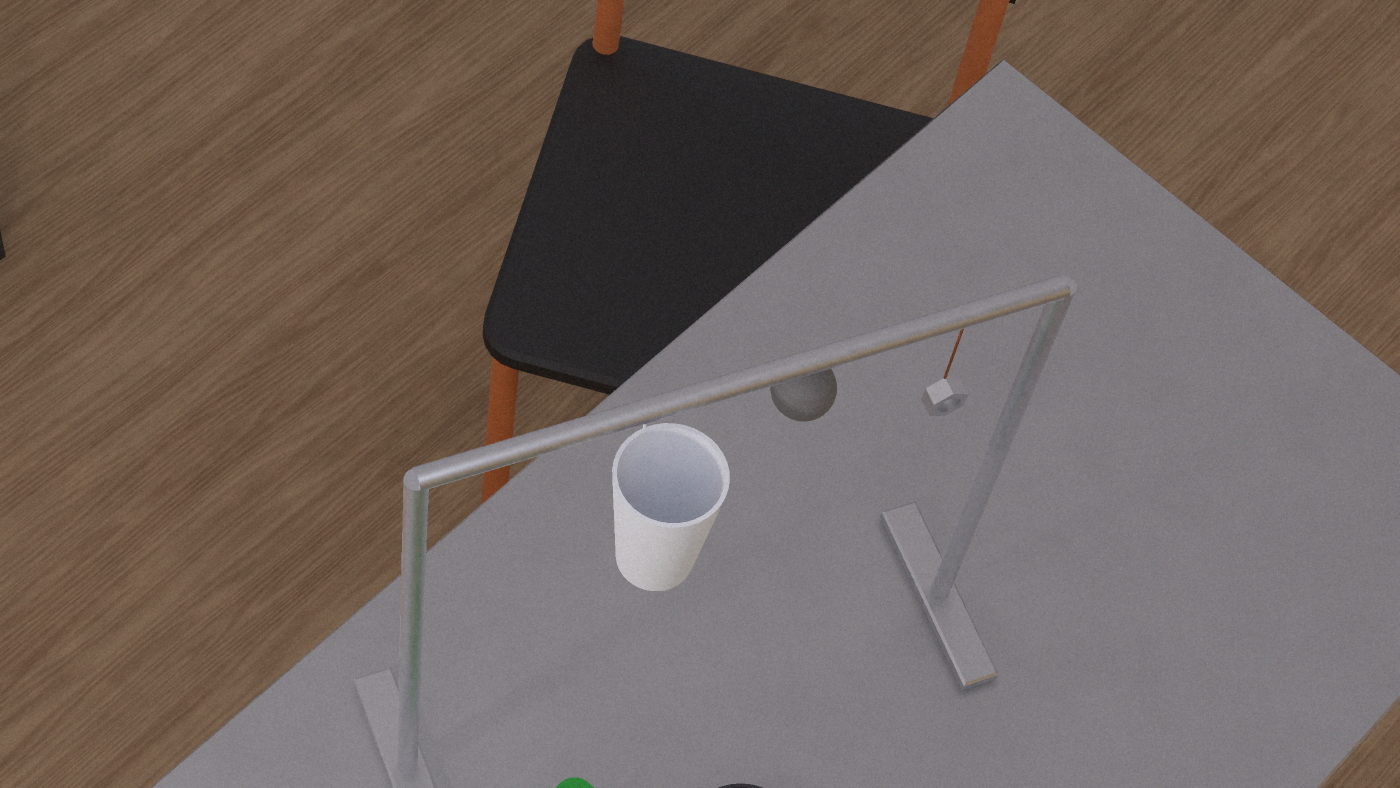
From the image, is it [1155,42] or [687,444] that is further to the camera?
[1155,42]

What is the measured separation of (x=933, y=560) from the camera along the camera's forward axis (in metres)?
2.198

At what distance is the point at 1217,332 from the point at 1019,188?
211 mm

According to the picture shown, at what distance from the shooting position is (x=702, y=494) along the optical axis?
5.814ft

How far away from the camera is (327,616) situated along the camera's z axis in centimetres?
309.5

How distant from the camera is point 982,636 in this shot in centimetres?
218.3

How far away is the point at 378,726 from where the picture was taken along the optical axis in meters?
2.080

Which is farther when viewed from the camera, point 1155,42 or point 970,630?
point 1155,42

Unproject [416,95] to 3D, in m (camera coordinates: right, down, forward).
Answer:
(-0.353, -0.371, 3.457)

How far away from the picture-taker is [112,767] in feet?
9.783

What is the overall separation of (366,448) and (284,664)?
285 millimetres

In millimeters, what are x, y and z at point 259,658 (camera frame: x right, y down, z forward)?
(-485, 291, 3062)

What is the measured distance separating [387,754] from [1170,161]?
1.769 metres

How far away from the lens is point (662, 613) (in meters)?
2.164

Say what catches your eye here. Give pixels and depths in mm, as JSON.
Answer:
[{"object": "ball", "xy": [806, 396], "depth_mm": 1755}, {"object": "cup", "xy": [666, 492], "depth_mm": 1796}]

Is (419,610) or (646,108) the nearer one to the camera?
(419,610)

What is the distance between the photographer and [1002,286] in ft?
7.703

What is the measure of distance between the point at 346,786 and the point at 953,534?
49.1 centimetres
